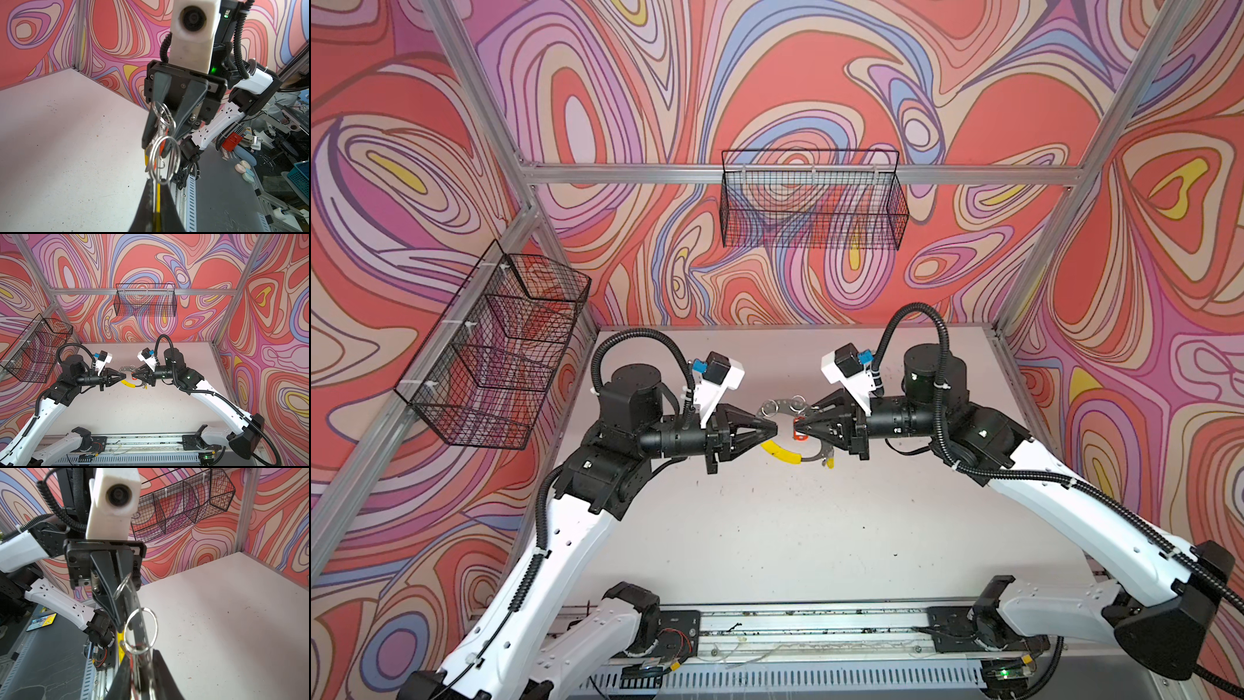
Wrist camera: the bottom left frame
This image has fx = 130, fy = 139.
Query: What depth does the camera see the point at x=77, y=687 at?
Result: Around 0.406 metres
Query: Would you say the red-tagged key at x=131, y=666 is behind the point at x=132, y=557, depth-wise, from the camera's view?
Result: No
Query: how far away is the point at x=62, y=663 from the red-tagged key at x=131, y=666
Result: Around 0.581 metres
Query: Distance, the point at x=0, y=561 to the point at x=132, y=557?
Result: Around 0.329 metres
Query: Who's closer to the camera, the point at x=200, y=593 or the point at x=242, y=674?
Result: The point at x=242, y=674
